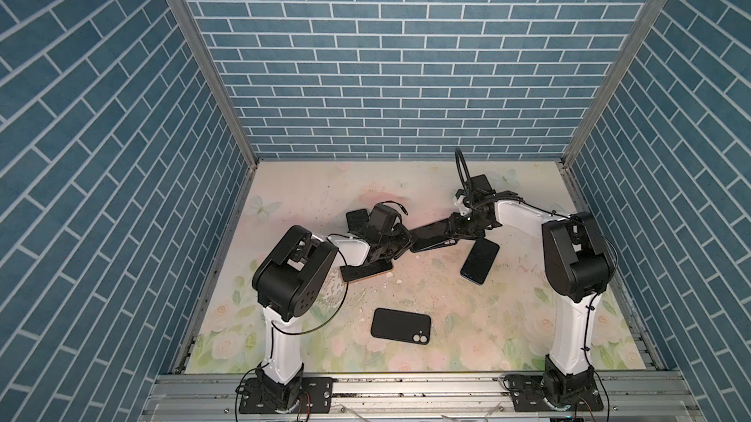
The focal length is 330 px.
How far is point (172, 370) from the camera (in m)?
0.83
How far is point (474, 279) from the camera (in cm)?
92.9
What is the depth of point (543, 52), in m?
0.95
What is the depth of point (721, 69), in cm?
67.9
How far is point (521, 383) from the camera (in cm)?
76.3
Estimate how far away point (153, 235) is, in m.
0.76
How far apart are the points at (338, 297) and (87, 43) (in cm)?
75.4
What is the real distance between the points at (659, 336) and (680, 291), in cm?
15.0
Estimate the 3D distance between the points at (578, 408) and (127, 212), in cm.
105.8
